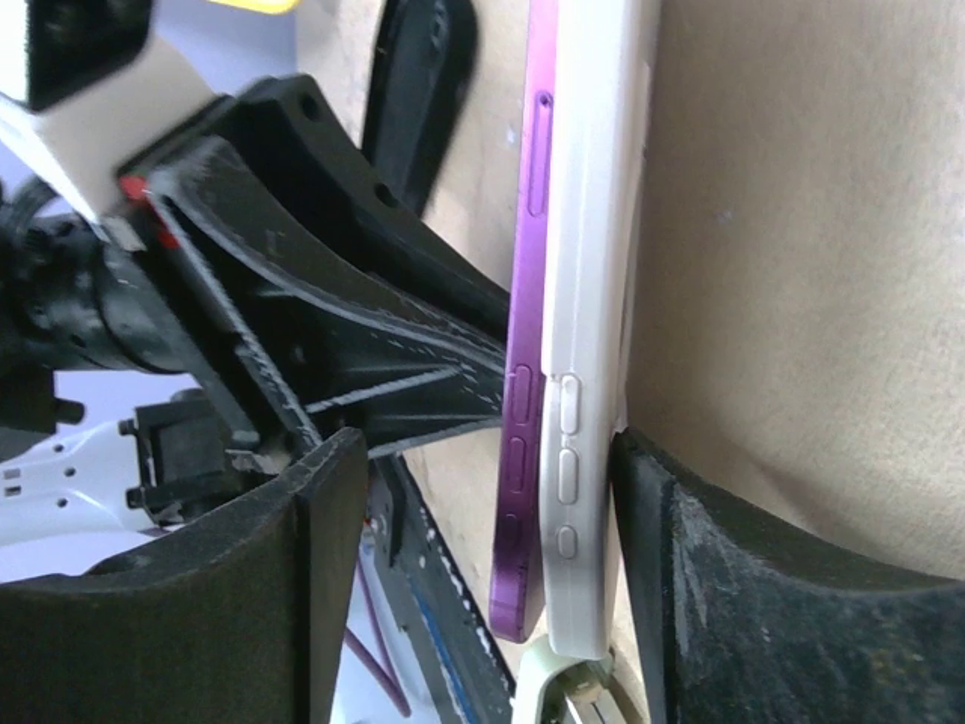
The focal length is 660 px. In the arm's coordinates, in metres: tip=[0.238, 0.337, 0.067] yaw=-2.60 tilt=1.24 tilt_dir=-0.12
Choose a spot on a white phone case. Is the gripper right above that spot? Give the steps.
White phone case: pixel (591, 228)
Where the gripper would land: (680, 409)
Error right in the picture: about 0.028 m (measured parallel to the ground, though from here the point appears left of the landing spot)
Error up in the picture: about 0.049 m
Picture right, in the arm's axes = (cos(yaw), sin(yaw)) = (cos(-2.60), sin(-2.60)) = (-0.857, -0.516)
Picture up, in the arm's axes = (-sin(yaw), cos(yaw)) = (0.516, -0.857)
Move = error right * picture right + error up * picture up = 0.028 * (-0.857, -0.516) + 0.049 * (0.516, -0.857) = (0.001, -0.056) m
Goal = tip + move = (0.238, 0.337) + (0.001, -0.056) = (0.239, 0.281) m
Length of the move = sqrt(0.001^2 + (-0.056)^2) = 0.056 m
Lined up (within 0.02 m)? 0.056 >= 0.02, so no
